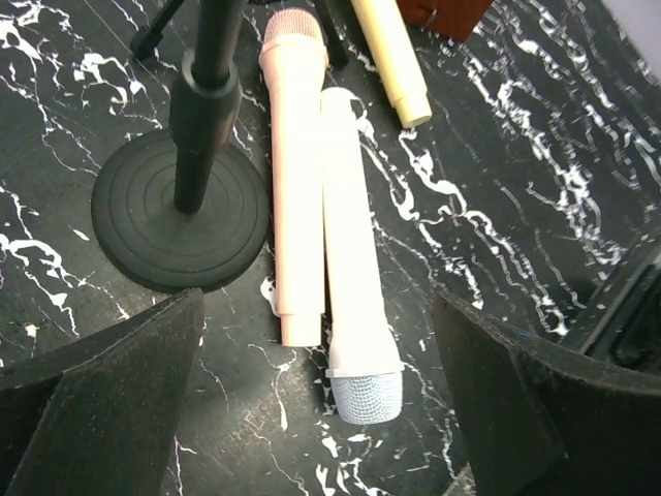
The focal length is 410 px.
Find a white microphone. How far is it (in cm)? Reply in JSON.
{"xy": [366, 367], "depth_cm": 24.0}
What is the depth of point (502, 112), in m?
0.396
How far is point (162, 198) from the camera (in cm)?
24.6
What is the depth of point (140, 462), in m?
0.099
